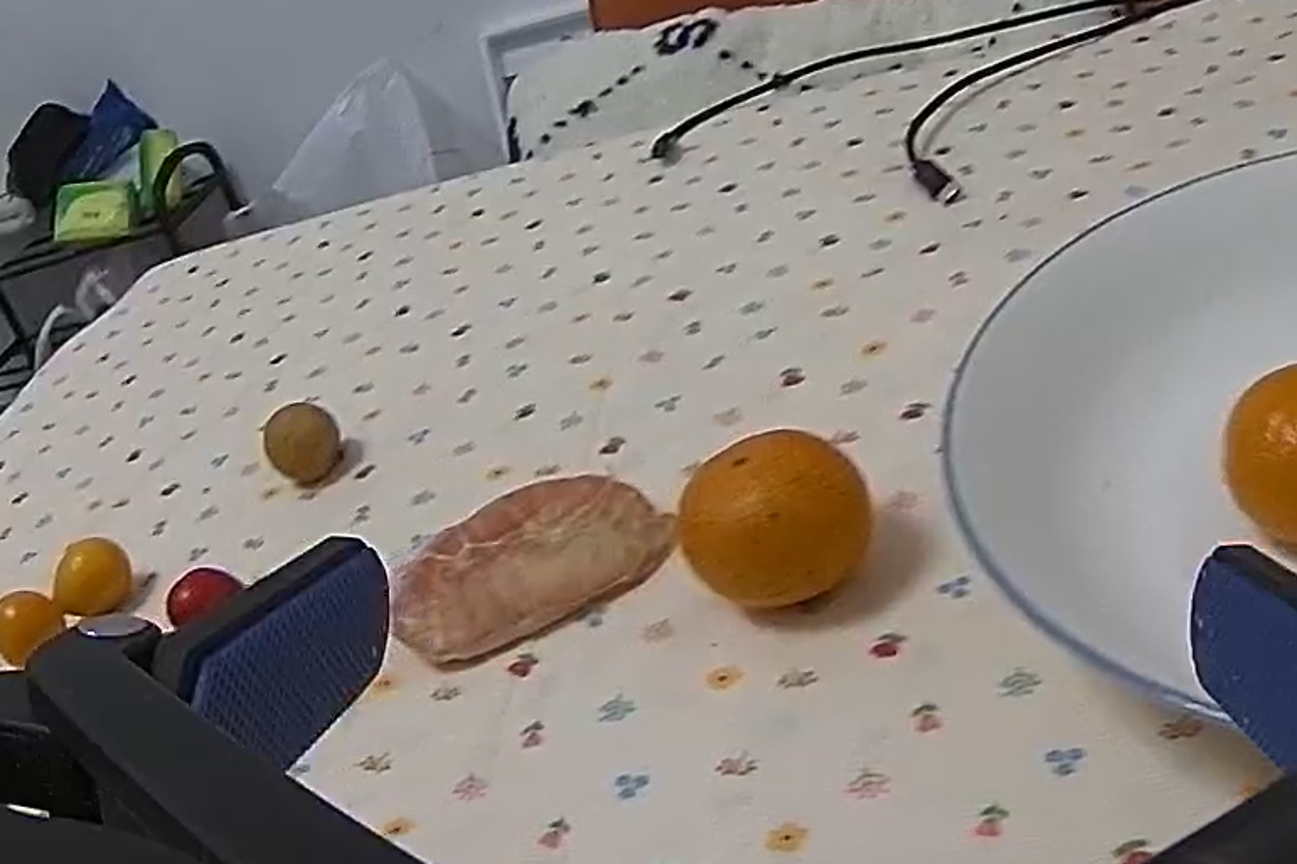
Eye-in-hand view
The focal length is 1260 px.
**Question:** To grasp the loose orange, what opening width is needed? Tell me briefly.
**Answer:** Around 45 mm, I'd say.

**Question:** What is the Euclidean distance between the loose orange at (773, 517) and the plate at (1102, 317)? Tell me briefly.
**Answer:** Somewhere around 99 mm.

